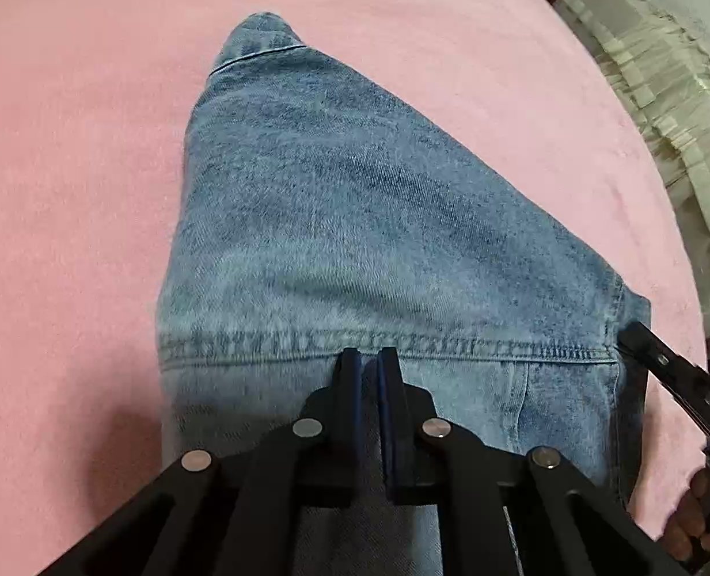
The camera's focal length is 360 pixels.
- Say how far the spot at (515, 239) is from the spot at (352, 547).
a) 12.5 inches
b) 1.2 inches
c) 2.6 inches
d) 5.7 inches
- d) 5.7 inches
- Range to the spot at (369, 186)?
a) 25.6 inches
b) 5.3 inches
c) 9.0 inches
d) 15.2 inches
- b) 5.3 inches
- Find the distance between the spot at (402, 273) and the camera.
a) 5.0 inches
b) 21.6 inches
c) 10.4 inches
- a) 5.0 inches
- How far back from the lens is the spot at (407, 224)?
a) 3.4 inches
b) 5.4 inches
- b) 5.4 inches
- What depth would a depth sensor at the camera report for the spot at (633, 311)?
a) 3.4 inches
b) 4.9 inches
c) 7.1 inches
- c) 7.1 inches
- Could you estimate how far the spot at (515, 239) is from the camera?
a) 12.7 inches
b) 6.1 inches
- b) 6.1 inches
